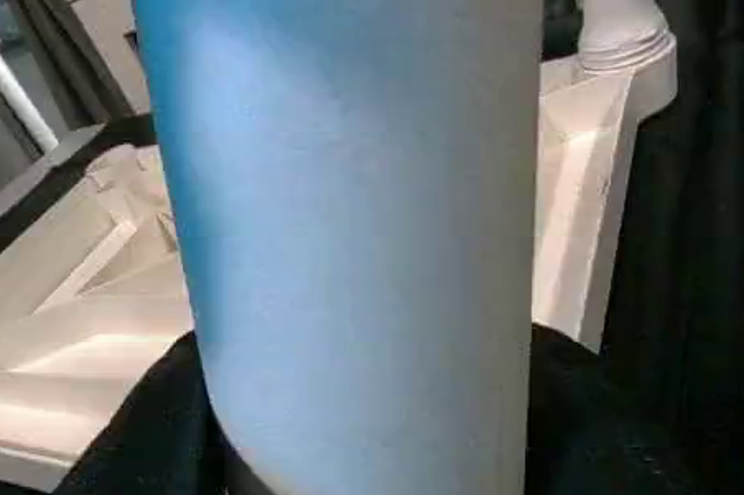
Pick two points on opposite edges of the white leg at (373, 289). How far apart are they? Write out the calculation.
Real span ≈ 3.8 cm
Edges: (191, 289), (530, 289)
Span in the image = 530 - 191 = 339 px
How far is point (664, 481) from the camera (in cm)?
6.8
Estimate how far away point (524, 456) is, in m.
0.080
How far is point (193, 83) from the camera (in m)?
0.062
